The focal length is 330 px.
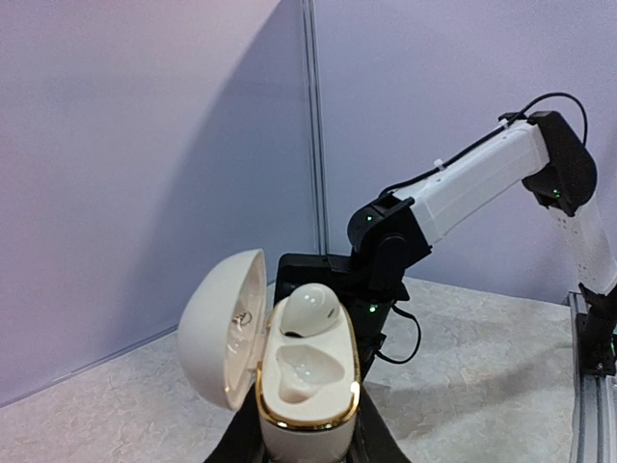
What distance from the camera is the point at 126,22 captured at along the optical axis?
48.2 cm

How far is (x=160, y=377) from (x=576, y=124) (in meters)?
0.960

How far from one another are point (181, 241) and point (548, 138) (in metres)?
0.659

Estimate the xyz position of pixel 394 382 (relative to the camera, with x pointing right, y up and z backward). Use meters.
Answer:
(0.134, -0.235, -0.446)

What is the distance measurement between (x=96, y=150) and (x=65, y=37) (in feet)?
0.731

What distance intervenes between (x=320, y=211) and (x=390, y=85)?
0.433m

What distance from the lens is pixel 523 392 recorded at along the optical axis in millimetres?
367

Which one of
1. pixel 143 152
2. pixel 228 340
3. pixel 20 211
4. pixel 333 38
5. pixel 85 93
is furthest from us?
pixel 333 38

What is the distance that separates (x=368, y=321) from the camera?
31.9 centimetres

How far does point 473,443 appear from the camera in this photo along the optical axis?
0.307 metres

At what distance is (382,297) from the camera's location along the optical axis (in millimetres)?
314

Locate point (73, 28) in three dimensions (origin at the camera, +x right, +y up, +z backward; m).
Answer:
(-0.411, 0.351, -0.408)

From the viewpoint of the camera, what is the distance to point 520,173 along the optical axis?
29.4 cm

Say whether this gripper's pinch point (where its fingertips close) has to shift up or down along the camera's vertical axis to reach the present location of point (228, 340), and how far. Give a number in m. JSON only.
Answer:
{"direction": "up", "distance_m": 0.027}

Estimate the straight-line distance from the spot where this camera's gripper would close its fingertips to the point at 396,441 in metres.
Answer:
0.343

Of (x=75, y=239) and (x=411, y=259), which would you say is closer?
(x=411, y=259)

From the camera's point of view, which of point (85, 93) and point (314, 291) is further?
point (85, 93)

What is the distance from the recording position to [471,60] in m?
0.637

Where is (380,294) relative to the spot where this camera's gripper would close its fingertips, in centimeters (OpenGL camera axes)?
(7.3, -1.4, -22.0)

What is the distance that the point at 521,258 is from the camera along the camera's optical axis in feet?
2.202

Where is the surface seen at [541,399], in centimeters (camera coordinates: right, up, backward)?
(33.7, -24.8, -34.2)

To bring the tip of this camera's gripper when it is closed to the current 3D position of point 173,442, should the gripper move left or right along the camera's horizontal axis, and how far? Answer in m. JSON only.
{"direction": "left", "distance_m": 0.175}

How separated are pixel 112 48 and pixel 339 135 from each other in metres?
0.646

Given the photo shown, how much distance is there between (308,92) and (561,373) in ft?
3.048

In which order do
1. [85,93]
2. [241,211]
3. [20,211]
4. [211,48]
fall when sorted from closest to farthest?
[20,211] < [85,93] < [211,48] < [241,211]

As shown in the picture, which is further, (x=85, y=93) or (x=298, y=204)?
(x=298, y=204)

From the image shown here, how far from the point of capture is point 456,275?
0.791 m
